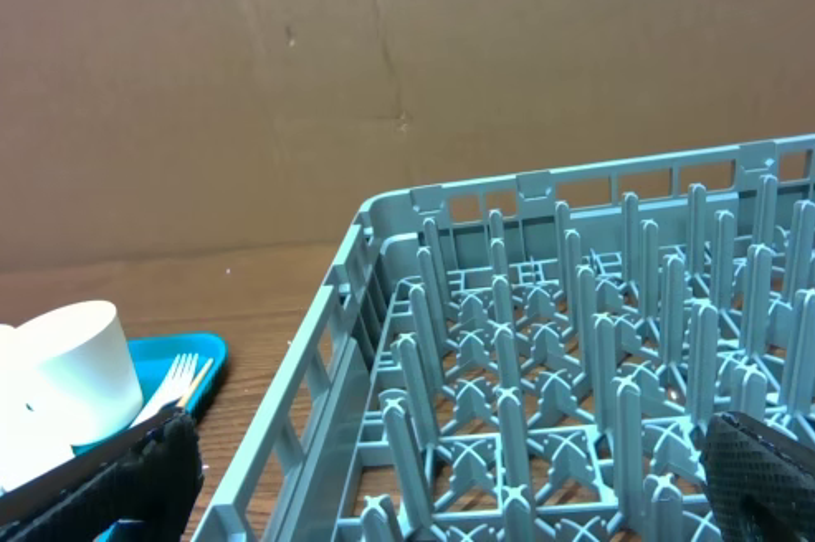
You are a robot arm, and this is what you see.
> To widen the gripper's gap from the rack pegs at (629, 427), is a move to the left or to the right needed? Answer in JSON.
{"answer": "left"}
> Which way — left or right — should the gripper slide to avoid the cup at (76, 367)? Answer in JSON.
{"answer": "right"}
> Determine whether a 500 millimetres forward translation of the gripper leaves the fingertips short of the point level with the cup at (76, 367). Answer in JSON.
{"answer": false}
